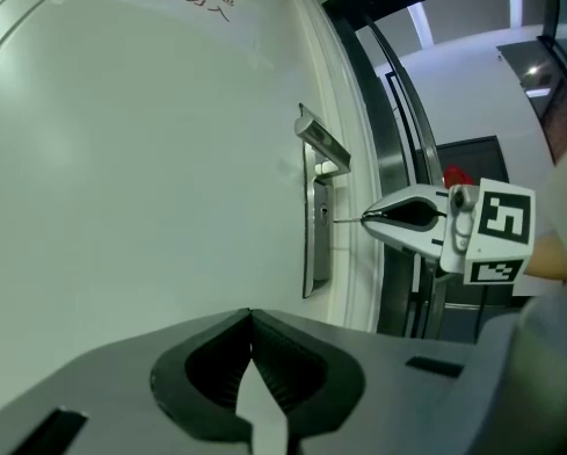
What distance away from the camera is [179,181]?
137 millimetres

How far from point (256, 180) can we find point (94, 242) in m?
0.175

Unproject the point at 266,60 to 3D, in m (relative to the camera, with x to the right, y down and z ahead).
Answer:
(-0.018, -0.290, 0.233)

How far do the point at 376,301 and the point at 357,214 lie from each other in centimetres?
20.0

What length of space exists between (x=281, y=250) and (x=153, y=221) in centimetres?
15.6

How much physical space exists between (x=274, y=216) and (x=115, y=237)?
0.173m

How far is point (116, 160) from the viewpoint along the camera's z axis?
0.096 meters

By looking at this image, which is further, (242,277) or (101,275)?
(242,277)

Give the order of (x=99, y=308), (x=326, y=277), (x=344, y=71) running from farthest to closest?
(x=344, y=71) → (x=326, y=277) → (x=99, y=308)

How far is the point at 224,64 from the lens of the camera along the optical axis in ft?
0.564

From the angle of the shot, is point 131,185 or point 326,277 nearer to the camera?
point 131,185

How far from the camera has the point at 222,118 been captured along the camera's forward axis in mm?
171

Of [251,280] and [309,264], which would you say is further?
[309,264]

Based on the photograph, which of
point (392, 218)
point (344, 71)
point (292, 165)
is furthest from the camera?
point (344, 71)

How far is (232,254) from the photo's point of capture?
0.176m

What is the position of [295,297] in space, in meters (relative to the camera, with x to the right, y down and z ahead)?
(0.019, 0.102, 0.249)

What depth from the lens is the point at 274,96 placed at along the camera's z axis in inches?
9.39

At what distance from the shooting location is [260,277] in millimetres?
203

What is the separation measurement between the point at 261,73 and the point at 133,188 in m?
0.260

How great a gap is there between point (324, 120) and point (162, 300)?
42.3 centimetres

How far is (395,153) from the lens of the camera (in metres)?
0.534

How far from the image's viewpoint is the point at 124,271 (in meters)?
0.101

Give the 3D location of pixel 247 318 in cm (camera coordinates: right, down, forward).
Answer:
(-2.0, 5.5, 9.7)
